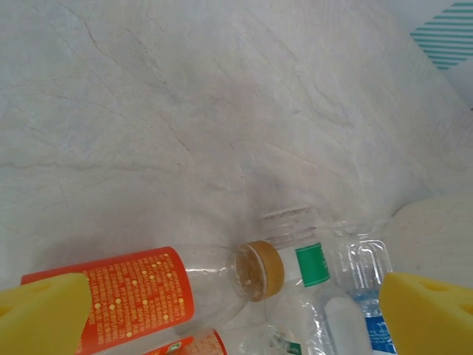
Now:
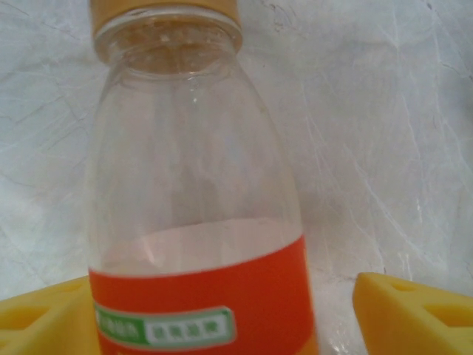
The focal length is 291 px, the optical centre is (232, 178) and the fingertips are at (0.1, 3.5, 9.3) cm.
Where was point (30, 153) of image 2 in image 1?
[24, 211]
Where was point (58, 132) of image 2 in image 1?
[49, 202]
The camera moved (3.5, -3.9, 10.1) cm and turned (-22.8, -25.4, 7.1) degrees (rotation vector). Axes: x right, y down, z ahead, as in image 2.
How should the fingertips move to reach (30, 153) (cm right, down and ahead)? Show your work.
In image 1: (24, 211)
Lens distortion: small
With the camera's turn undone = (24, 211) rotated by (22.8, 25.4, -7.1) degrees = (176, 110)
Disparity in x = 176 - 30 = 146 px
Pixels from centre = 176 - 232 = -56 px
Depth = (focal length * move right - pixels from centre * move ahead) / disparity = (291 * 3.5 - (-56) * 10.1) / 146 = (1018.5 - (-565.6)) / 146 = 1584.1 / 146 = 10.8 cm
Right of the camera = (x - centre x) * depth / focal length = (30 - 232) * 10.8 / 291 = -7.5 cm
Down from the camera = (y - centre y) * depth / focal length = (153 - 178) * 10.8 / 291 = -0.9 cm
Offset = (right, down, depth) - fingertips = (-7.5, -0.9, 10.8) - (0.1, 3.5, 9.3) = (-7.6, -4.4, 1.5) cm
Is that point where the fingertips would close? no
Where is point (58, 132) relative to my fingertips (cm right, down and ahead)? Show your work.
In image 1: (49, 202)
Lens distortion: small
With the camera's turn undone = (49, 202) rotated by (22.8, 25.4, -7.1) degrees = (192, 100)
Disparity in x = 192 - 58 = 134 px
Pixels from centre = 192 - 232 = -40 px
Depth = (focal length * move right - pixels from centre * move ahead) / disparity = (291 * 3.5 - (-40) * 10.1) / 134 = (1018.5 - (-404)) / 134 = 1422.5 / 134 = 10.6 cm
Right of the camera = (x - centre x) * depth / focal length = (58 - 232) * 10.6 / 291 = -6.3 cm
Down from the camera = (y - centre y) * depth / focal length = (132 - 178) * 10.6 / 291 = -1.7 cm
Offset = (right, down, depth) - fingertips = (-6.3, -1.7, 10.6) - (0.1, 3.5, 9.3) = (-6.4, -5.2, 1.3) cm
Is that point where the fingertips would close? no
